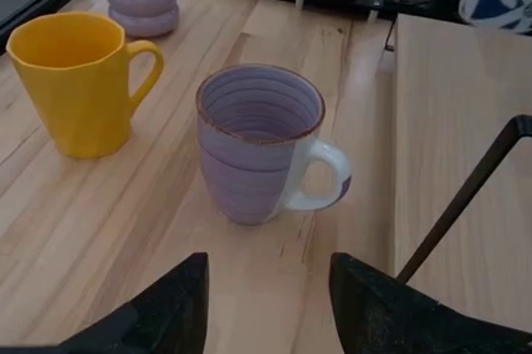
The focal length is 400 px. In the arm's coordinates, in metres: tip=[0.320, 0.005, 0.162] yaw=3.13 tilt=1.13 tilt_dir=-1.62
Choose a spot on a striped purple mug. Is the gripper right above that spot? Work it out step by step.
Striped purple mug: at (260, 140)
Where the gripper would land: below the image
Offset right in the image ≈ 0.006 m
Offset up in the image ≈ 0.137 m
Image right, in the arm's axes = (cos(yaw), sin(yaw)) = (cos(3.13), sin(3.13)) = (-1.000, 0.012)
Image up, in the arm's axes = (-sin(yaw), cos(yaw)) = (-0.012, -1.000)
Move = offset right × image right + offset up × image up = 0.006 × (-1.000, 0.012) + 0.137 × (-0.012, -1.000) = (-0.008, -0.137) m
Target = tip + move = (0.320, 0.005) + (-0.008, -0.137) = (0.312, -0.132) m
Distance to move = √((-0.008)² + (-0.137)²) = 0.137 m
Lined up (within 0.02 m)? 0.137 ≥ 0.02, so no
